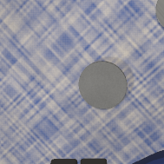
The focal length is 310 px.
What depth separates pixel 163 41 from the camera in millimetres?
151

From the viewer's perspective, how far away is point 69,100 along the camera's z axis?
0.553 feet

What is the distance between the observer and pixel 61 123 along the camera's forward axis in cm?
17.3

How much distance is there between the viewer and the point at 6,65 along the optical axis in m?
0.171
